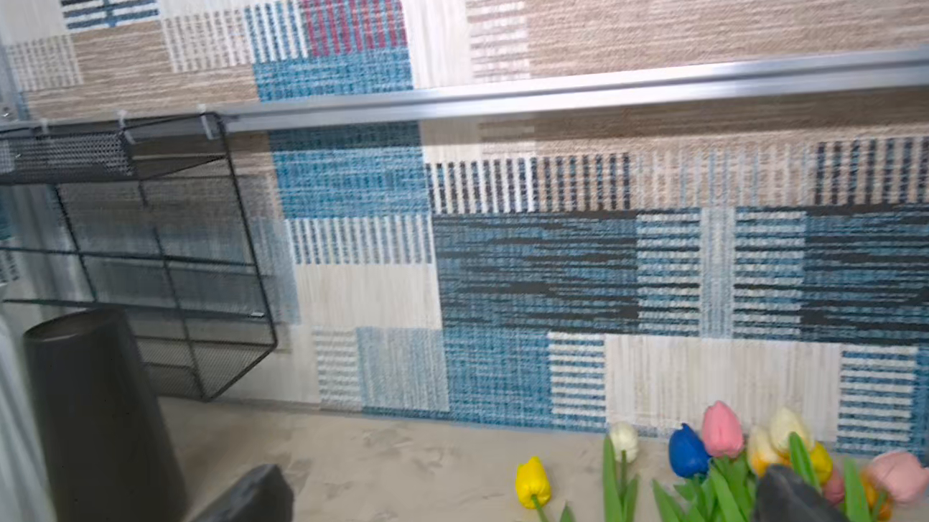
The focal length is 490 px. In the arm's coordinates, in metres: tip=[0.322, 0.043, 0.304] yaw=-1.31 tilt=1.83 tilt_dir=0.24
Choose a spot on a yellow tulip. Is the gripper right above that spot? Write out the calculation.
Yellow tulip: pixel (530, 480)
Spot straight below the gripper: below the picture
Gap right in the picture ~ -0.005 m
Gap up in the picture ~ 0.334 m
Picture right, in the arm's axes = (cos(yaw), sin(yaw)) = (cos(-1.31), sin(-1.31)) = (0.258, -0.966)
Picture up, in the arm's axes = (-sin(yaw), cos(yaw)) = (0.966, 0.258)
Move = gap right * picture right + gap up * picture up = -0.005 * (0.258, -0.966) + 0.334 * (0.966, 0.258) = (0.321, 0.091) m
New position = tip + move = (0.322, 0.043) + (0.321, 0.091) = (0.643, 0.134) m
Distance to move = sqrt(0.321**2 + 0.091**2) = 0.334 m
Lined up (within 0.02 m)? 0.334 >= 0.02, so no
